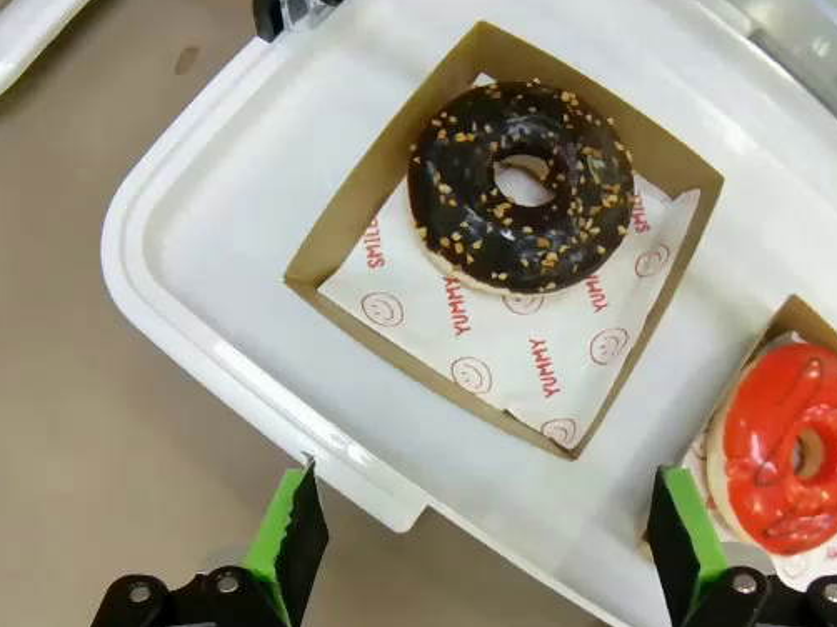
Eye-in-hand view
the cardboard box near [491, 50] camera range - 0.25 m
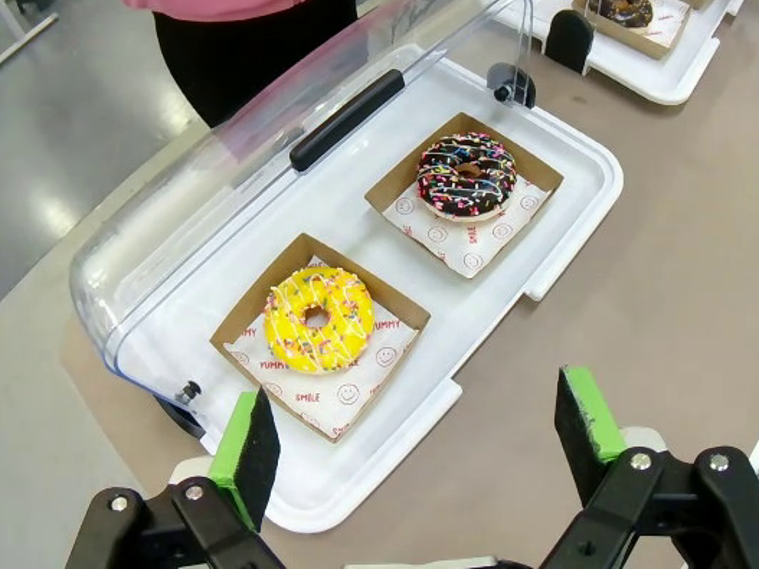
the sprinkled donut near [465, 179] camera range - 0.47 m
